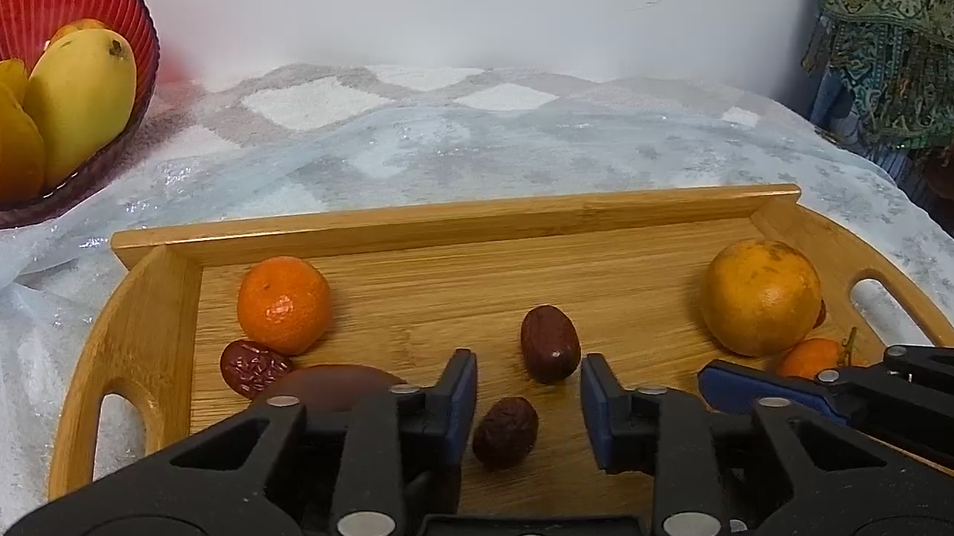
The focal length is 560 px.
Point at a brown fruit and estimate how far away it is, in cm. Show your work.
Position in the image: (549, 341)
Endpoints: (537, 307), (561, 379)
Span in the image = √((561 − 537)² + (379 − 307)²) = 76 px
Actual span ≈ 3.0 cm
Depth = focal length × actual span / span in the image = 560 × 3.0 / 76 = 22.1 cm
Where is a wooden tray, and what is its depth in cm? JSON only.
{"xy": [425, 281], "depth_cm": 23.6}
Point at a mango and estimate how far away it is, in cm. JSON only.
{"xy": [82, 86], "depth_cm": 22.8}
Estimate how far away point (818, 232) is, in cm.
28.8
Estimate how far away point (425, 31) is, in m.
0.493
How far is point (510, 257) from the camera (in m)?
0.257
